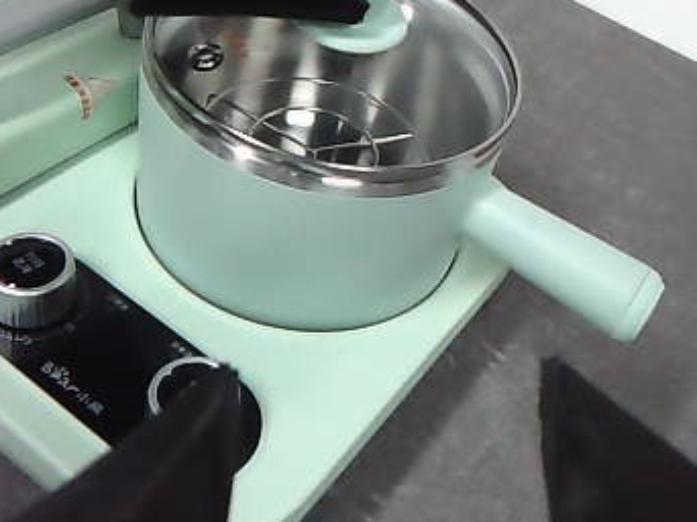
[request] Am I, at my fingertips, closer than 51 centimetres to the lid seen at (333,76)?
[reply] yes
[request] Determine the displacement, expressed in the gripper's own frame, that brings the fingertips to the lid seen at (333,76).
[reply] 2.6 centimetres left; 4.1 centimetres down; 31.0 centimetres forward
